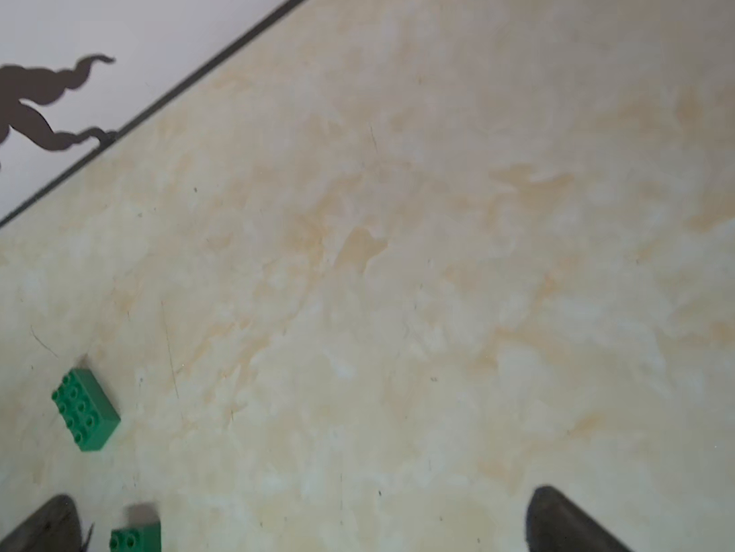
Q: How much length does the lime green brick at <85, 409> have? [inches] Reply in plain English.
A: The object referred to as the lime green brick at <85, 409> is roughly 3 inches long.
Q: What distance is the lime green brick at <85, 409> from the camera at? [inches] Reply in plain English.
A: The z-distance from the camera to the lime green brick at <85, 409> is 15 inches.
